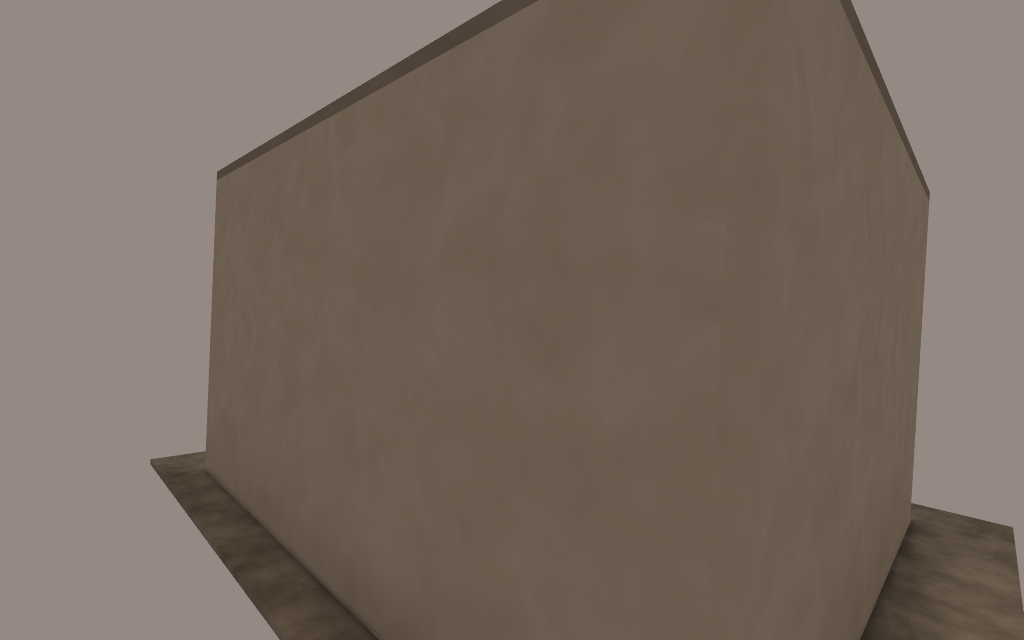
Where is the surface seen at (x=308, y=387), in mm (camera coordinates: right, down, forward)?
(-1246, 413, 2966)

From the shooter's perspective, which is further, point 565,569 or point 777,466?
point 565,569

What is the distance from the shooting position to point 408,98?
2.265 metres

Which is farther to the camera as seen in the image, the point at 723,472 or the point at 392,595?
the point at 392,595

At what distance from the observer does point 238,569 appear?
2878 millimetres

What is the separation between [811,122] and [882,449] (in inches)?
88.34

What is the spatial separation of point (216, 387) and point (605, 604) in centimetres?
412.2

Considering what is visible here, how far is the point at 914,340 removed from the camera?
3.712 m

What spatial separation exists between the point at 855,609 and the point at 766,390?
1.944 metres

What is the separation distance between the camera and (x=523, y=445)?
1.698 meters

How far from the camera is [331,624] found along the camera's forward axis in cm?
242.4

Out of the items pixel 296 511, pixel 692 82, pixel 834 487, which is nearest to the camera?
pixel 692 82

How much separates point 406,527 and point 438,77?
1999 mm

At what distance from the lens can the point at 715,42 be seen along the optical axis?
1.257 meters

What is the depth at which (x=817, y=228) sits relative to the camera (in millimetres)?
1551

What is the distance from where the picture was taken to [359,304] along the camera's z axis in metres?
2.545

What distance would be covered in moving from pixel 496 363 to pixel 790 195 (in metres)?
1.075

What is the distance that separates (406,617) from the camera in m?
2.173

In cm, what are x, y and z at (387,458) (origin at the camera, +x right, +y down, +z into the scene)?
(-59.5, 66.2, 231.7)

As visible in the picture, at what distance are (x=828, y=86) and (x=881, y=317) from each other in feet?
5.002

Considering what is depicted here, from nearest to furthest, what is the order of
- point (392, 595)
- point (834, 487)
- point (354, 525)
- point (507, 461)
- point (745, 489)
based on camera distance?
point (745, 489)
point (507, 461)
point (834, 487)
point (392, 595)
point (354, 525)

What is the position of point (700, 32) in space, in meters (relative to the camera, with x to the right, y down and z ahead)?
(0.500, -0.763, 1.286)
